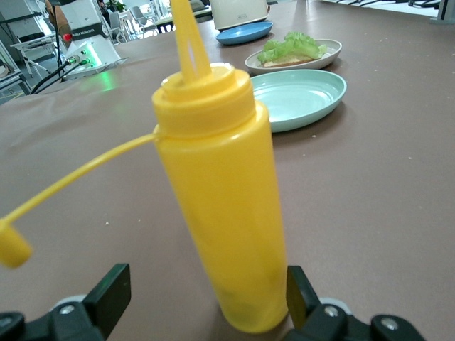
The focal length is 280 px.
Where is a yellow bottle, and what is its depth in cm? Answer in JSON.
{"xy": [214, 140], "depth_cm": 9.2}
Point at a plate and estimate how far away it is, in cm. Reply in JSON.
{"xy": [297, 96], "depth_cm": 43.2}
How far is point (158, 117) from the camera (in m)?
0.098
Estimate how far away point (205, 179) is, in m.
0.099
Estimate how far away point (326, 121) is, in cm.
36.3
